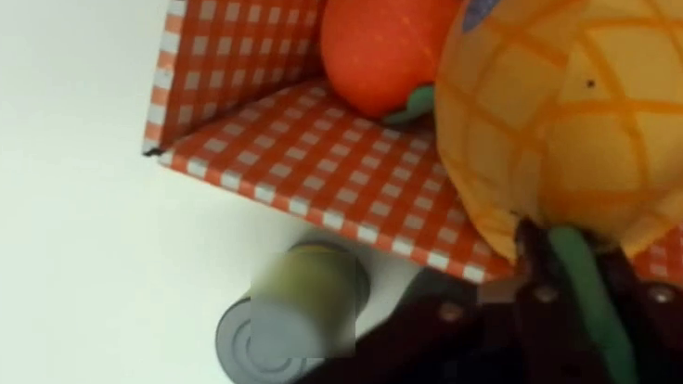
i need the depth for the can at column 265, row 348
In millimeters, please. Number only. 254
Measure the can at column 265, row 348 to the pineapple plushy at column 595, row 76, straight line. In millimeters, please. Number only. 164
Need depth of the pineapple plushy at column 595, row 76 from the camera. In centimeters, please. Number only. 13.7
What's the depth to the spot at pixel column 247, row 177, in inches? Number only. 7.9
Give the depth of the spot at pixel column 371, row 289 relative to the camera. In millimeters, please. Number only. 302
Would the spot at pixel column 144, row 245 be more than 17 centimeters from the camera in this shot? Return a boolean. True
